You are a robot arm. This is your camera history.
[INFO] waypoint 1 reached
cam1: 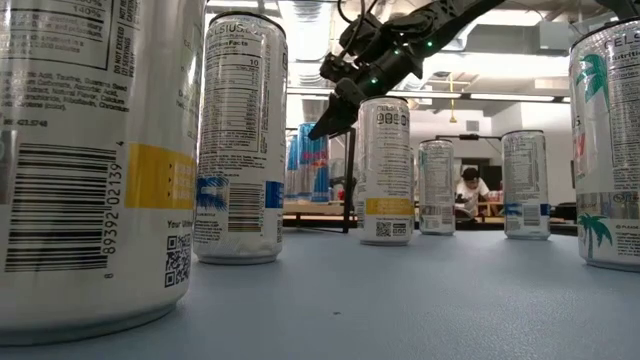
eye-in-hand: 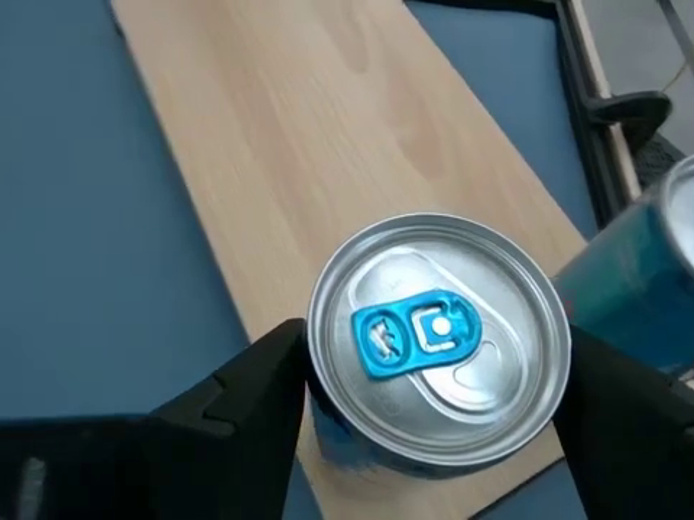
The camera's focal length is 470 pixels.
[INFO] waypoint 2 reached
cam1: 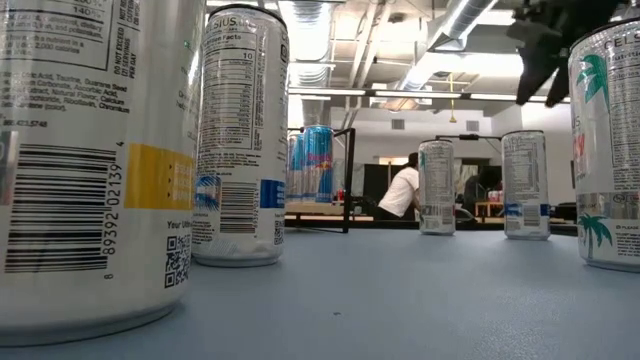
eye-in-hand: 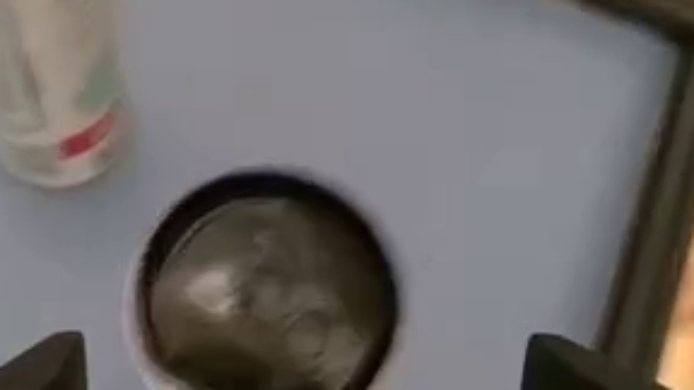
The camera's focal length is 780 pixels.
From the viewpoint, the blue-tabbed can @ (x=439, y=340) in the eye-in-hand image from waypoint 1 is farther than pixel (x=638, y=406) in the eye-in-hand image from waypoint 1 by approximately three centimetres.
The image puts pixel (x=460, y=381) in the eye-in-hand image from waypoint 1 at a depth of nine centimetres.
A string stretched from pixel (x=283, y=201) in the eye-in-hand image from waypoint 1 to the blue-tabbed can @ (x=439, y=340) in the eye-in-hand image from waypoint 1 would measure eighteen centimetres.
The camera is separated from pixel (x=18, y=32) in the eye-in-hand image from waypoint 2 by twenty centimetres.
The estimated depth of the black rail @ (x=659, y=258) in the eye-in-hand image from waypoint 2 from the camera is thirty-one centimetres.
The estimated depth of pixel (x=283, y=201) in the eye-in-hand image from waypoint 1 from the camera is twenty-six centimetres.
